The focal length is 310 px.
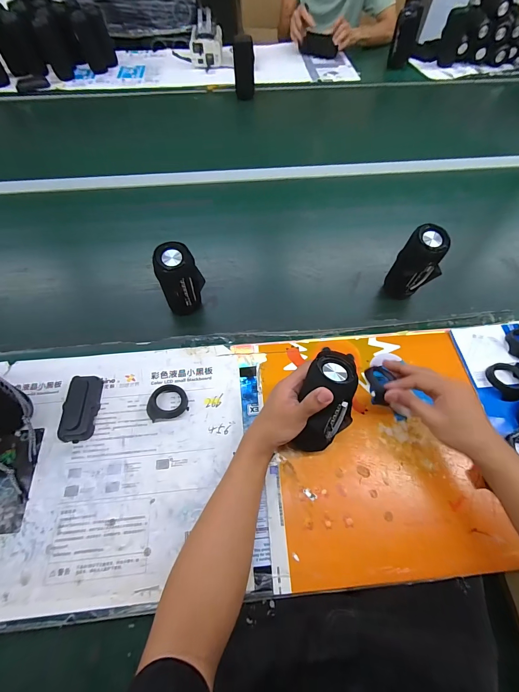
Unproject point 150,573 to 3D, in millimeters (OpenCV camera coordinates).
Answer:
(-146, 304, 408)

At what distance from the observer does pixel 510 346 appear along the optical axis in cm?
56.2

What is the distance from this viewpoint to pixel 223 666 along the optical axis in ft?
1.283

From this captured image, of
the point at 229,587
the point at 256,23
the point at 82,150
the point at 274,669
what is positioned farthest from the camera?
the point at 256,23

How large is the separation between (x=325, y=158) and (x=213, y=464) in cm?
159.5

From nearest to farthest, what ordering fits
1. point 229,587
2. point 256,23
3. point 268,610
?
1. point 229,587
2. point 268,610
3. point 256,23

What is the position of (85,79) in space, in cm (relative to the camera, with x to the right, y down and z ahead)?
(-65.3, -100.2, 114.6)

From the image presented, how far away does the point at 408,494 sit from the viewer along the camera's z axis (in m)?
0.452

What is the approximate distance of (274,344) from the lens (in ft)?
1.865

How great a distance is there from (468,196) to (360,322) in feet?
1.716

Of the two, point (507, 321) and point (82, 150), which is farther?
point (82, 150)

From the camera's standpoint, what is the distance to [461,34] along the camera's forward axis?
46.12 inches

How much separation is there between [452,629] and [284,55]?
1795 millimetres

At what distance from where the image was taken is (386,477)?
464 millimetres

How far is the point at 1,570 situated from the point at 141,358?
0.341 m

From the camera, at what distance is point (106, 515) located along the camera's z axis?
0.441 metres

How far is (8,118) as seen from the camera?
1.200m

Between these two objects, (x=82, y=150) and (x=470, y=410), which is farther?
(x=82, y=150)

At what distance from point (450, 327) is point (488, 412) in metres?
0.170

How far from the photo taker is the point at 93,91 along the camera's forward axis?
1112 millimetres

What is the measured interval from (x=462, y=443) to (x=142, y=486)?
451mm

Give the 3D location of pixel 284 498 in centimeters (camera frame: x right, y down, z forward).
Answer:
(3.7, 22.3, 44.8)

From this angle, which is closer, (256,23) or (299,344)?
(299,344)
